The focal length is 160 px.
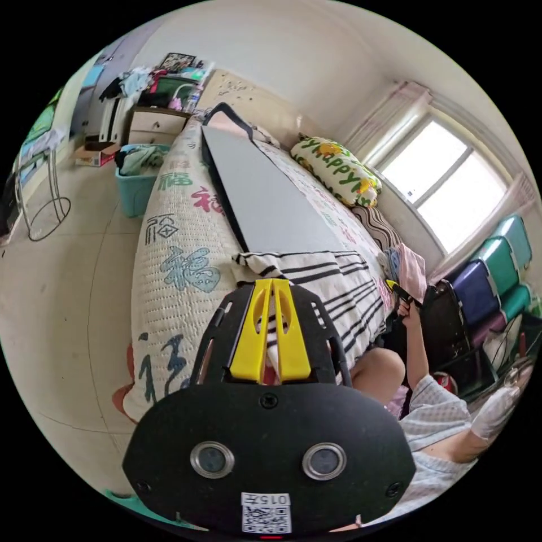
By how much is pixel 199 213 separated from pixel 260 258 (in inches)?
6.61

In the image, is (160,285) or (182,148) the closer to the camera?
(160,285)

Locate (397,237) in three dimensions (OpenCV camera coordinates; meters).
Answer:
(1.215, -0.374, 1.258)

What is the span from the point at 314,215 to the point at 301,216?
115mm

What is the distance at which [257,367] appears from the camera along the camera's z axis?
6.3cm

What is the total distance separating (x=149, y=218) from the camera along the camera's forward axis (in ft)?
0.787

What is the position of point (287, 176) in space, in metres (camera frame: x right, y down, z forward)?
(0.072, -0.561, 0.790)

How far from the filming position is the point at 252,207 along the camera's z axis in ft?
1.243

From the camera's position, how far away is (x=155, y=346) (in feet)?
0.477

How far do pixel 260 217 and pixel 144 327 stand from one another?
329mm

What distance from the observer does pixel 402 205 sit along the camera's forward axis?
1.335 m

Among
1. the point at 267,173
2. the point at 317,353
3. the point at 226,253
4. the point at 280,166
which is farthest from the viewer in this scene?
the point at 280,166

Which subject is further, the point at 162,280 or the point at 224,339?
the point at 162,280

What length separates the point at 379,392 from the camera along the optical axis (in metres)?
0.294

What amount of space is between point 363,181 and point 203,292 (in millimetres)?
1645

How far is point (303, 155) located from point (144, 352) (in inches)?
77.48

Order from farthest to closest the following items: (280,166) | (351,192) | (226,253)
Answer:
1. (351,192)
2. (280,166)
3. (226,253)

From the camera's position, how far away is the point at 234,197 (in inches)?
14.27

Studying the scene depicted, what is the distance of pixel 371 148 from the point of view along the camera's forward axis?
135.6cm

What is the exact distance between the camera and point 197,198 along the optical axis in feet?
1.014

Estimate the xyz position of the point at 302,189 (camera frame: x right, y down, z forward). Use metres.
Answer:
(0.161, -0.482, 0.807)

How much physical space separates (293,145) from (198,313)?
91.54 inches

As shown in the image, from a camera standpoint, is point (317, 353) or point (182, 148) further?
point (182, 148)
